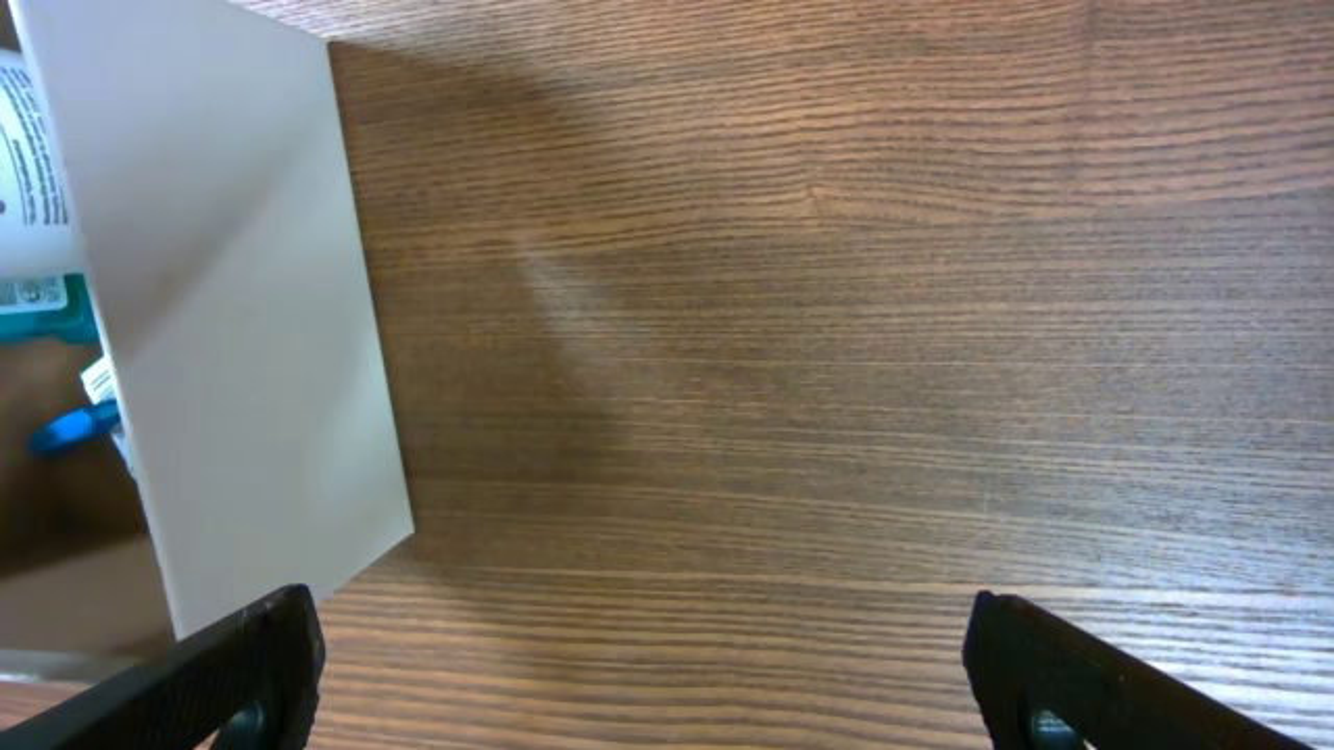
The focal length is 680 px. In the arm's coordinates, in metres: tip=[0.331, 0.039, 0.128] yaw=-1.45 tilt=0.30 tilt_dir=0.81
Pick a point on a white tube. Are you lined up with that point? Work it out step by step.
White tube: at (38, 251)
Spot straight below the gripper: (743, 396)
Gap right in the picture: about -0.161 m
Gap up in the picture: about 0.049 m
Picture right, in the arm's axes = (cos(yaw), sin(yaw)) = (cos(-1.45), sin(-1.45)) = (0.121, -0.993)
Picture up, in the arm's axes = (-sin(yaw), cos(yaw)) = (0.993, 0.121)
Move = gap right * picture right + gap up * picture up = -0.161 * (0.121, -0.993) + 0.049 * (0.993, 0.121) = (0.029, 0.166) m
New position = tip + move = (0.331, 0.039) + (0.029, 0.166) = (0.360, 0.205) m
Distance to move = sqrt(0.029^2 + 0.166^2) = 0.169 m
Lined up (within 0.02 m)? 0.169 >= 0.02, so no
